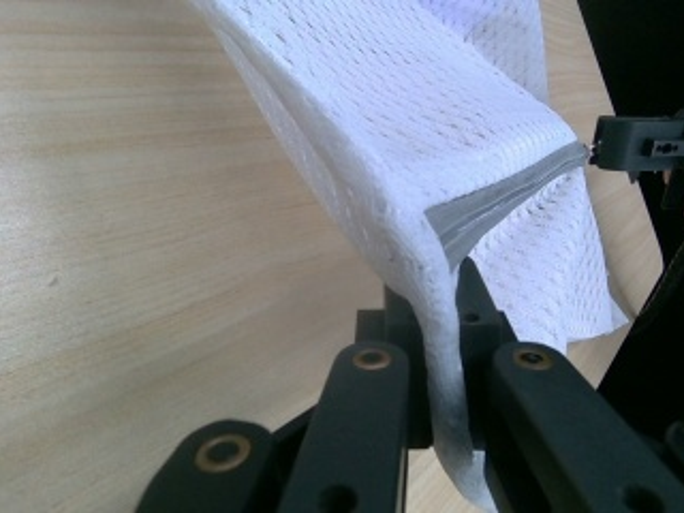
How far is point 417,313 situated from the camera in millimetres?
86

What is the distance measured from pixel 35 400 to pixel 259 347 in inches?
2.26

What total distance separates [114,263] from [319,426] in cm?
8.8

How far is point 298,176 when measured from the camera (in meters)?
0.171

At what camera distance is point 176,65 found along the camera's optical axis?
0.147m

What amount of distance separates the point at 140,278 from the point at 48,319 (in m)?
0.023

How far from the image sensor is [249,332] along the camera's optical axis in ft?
0.475

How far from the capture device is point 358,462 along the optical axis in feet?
0.170

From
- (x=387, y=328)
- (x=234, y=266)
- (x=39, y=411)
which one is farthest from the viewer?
(x=234, y=266)

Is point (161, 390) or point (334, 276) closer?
point (161, 390)

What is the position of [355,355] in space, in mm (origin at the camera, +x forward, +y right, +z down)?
(74, 2, 16)

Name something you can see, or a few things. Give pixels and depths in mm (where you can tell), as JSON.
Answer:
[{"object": "grey hem band", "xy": [505, 197]}, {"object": "wooden table", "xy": [88, 214], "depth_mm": 122}]

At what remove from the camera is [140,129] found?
0.446 ft

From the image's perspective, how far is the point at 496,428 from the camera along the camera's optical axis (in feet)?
0.228

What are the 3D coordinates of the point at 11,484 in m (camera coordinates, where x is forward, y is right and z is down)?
(0.102, -0.068, 0.047)

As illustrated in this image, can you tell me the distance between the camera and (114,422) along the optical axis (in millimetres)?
116

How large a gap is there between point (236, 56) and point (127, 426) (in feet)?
0.332

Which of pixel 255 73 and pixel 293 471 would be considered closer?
pixel 293 471
